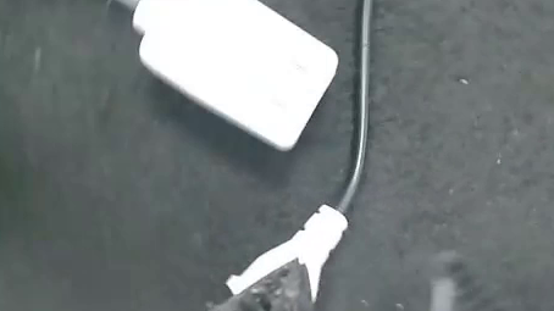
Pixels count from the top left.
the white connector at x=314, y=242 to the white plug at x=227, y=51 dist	2.4 inches
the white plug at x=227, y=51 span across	1.3 inches
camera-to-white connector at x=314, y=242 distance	6.6 inches
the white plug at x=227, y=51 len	2.2 inches
